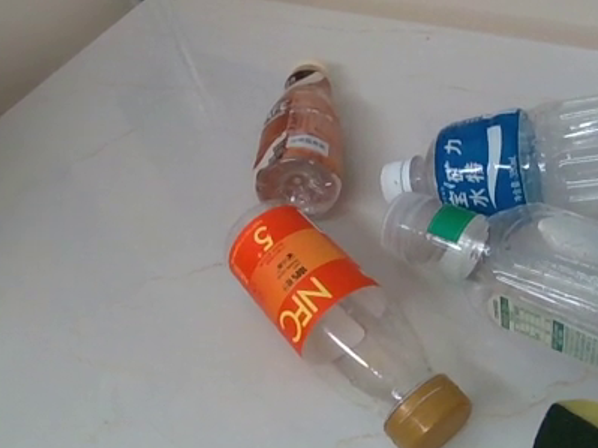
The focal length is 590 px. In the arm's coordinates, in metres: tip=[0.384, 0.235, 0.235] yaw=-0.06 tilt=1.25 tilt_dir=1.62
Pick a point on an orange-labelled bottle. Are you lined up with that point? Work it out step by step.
Orange-labelled bottle: at (324, 307)
Where the gripper would land, going straight down: below the image
Gap right in the image ≈ -0.011 m
Gap up in the image ≈ 0.132 m
Image right, in the arm's axes = (cos(yaw), sin(yaw)) = (cos(-0.06), sin(-0.06)) = (0.998, -0.060)
Image up, in the arm's axes = (-sin(yaw), cos(yaw)) = (0.060, 0.998)
Move = gap right * image right + gap up * image up = -0.011 * (0.998, -0.060) + 0.132 * (0.060, 0.998) = (-0.003, 0.132) m
Goal = tip + move = (0.384, 0.235) + (-0.003, 0.132) = (0.381, 0.367) m
Distance to move = sqrt((-0.003)^2 + 0.132^2) = 0.132 m
Lined up (within 0.02 m)? 0.132 >= 0.02, so no
